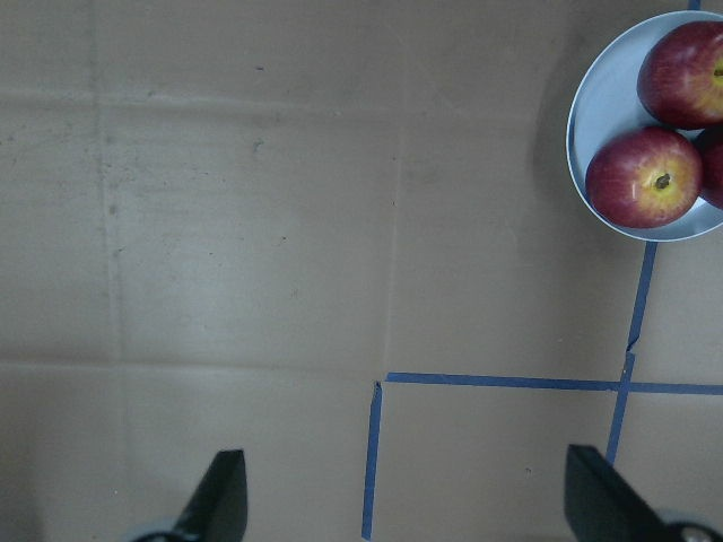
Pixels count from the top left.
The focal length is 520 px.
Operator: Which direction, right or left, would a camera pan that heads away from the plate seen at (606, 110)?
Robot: Left.
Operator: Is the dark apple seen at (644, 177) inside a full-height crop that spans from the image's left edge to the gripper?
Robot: No.
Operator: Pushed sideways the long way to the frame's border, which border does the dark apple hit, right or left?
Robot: Left.
